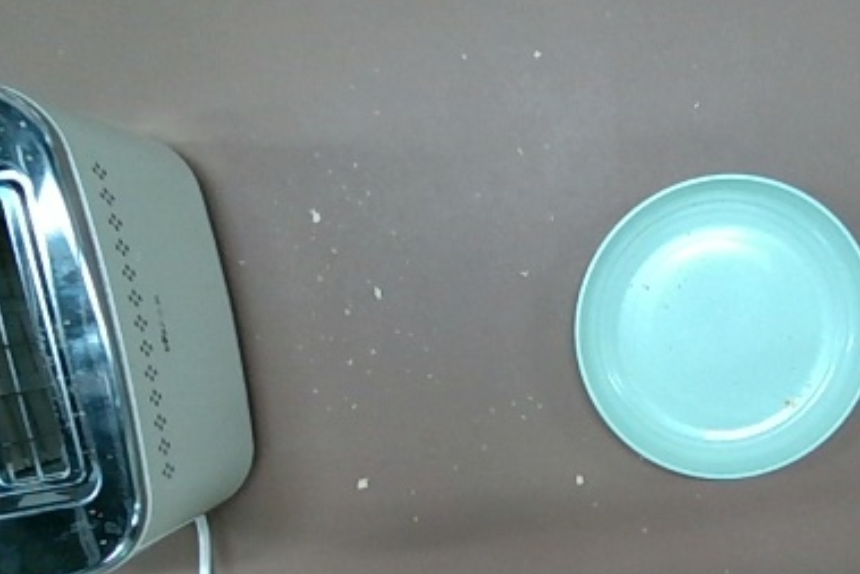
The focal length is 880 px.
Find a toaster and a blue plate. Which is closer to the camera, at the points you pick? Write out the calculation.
Toaster: pixel (55, 230), depth: about 41.3 cm
Blue plate: pixel (727, 327), depth: about 59.1 cm
Depths: 41.3 < 59.1
Closer: toaster
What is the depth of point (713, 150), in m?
0.579
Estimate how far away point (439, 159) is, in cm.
58.3
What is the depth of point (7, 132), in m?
0.406
